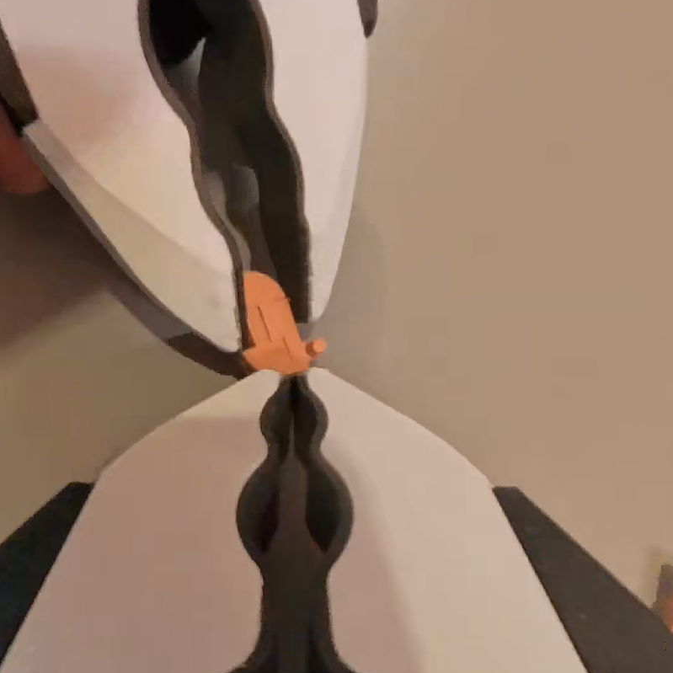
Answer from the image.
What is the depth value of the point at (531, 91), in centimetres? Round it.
20 centimetres
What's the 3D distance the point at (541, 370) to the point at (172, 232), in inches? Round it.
4 inches
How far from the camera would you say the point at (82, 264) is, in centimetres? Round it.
18 centimetres
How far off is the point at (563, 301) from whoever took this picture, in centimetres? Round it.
18 centimetres
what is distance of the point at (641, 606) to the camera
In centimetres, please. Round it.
8 centimetres
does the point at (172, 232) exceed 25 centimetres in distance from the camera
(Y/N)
N
